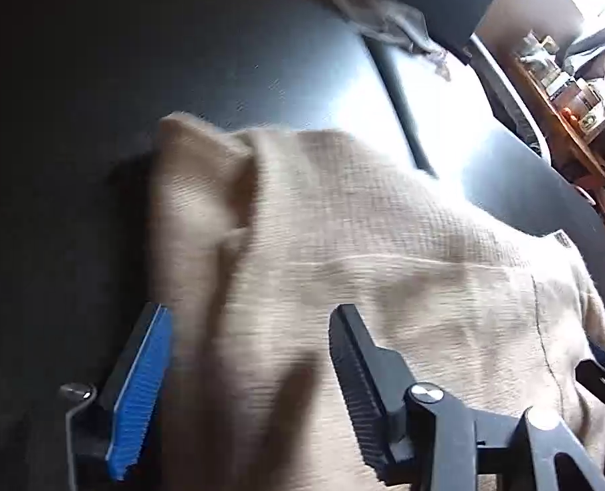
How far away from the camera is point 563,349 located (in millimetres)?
253

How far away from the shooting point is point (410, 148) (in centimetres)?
35.9

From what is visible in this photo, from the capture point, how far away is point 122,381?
8.2 centimetres

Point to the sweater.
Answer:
[362,299]

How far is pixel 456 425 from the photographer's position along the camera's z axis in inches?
2.84

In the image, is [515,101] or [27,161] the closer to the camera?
[27,161]

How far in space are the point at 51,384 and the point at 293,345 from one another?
88 mm

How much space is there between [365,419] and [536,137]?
980 millimetres

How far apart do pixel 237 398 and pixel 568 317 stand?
28.2 cm

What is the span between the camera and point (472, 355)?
7.66 inches

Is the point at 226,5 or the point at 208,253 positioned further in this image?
the point at 226,5

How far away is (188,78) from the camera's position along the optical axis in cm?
23.4

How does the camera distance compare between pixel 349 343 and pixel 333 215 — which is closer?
pixel 349 343

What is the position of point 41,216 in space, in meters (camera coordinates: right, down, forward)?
(-0.106, -0.010, 0.143)

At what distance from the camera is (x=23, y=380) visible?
0.371 feet

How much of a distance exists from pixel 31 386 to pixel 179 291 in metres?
0.07

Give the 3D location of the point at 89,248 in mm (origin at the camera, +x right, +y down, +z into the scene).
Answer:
(-85, 3, 151)

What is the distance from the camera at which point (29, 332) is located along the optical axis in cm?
12.2
